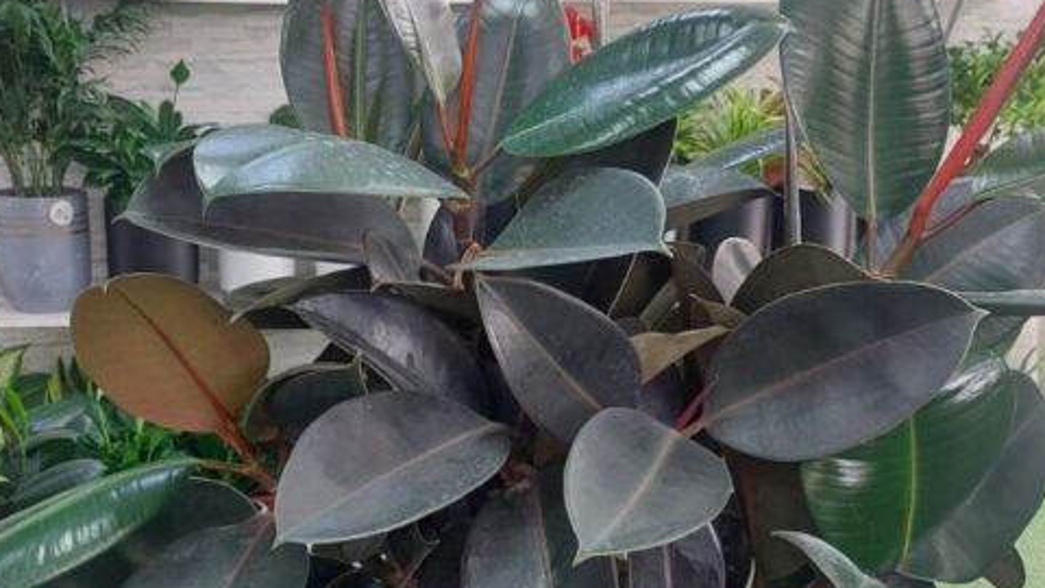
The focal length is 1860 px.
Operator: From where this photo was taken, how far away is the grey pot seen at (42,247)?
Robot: Approximately 9.7 ft.
